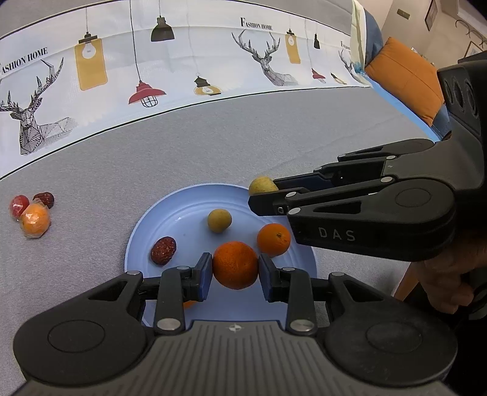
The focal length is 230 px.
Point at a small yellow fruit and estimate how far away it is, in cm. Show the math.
Pixel: (218, 219)
Edges: (209, 228), (228, 212)
Span in pixels = sqrt((228 - 209)^2 + (228 - 212)^2) = 25 px
Real span ≈ 2.8 cm
Depth = focal length * real span / span in pixels = 230 * 2.8 / 25 = 25.8 cm
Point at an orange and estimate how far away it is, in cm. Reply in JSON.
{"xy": [236, 267], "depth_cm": 13.8}
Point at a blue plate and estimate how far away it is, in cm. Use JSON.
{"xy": [178, 216], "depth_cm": 25.6}
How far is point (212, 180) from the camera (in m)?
0.312
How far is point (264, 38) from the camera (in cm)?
54.7
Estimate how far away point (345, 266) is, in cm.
27.0
